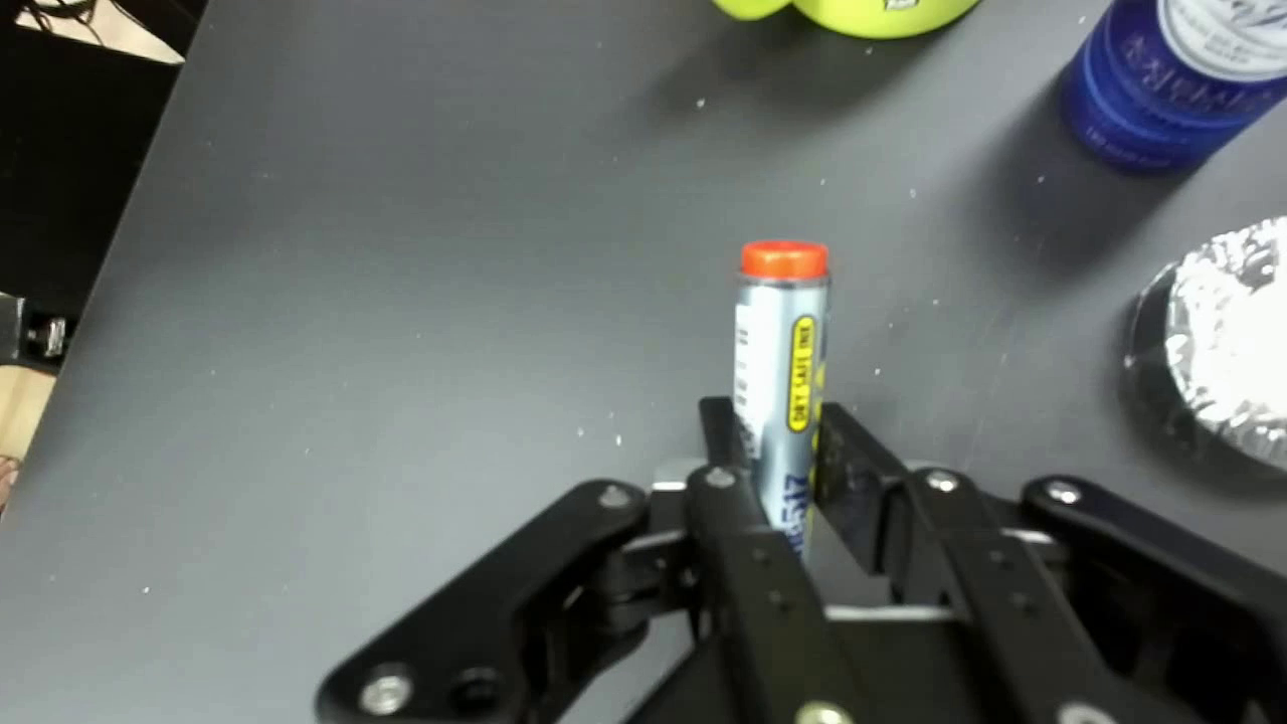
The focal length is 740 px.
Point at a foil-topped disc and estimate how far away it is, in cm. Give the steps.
Position in the image: (1232, 333)
Edges: (1205, 242), (1205, 460)
Size in the image = 460 - 242 = 218 px
Actual size: about 6.1 cm
Depth = focal length * actual size / size in the image = 740 * 6.1 / 218 = 20.7 cm
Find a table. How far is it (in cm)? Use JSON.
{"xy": [453, 352], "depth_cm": 25.3}
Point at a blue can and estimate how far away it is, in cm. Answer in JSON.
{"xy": [1157, 91], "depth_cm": 19.9}
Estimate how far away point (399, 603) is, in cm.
23.9
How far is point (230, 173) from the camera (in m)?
0.280
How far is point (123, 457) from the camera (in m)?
0.263
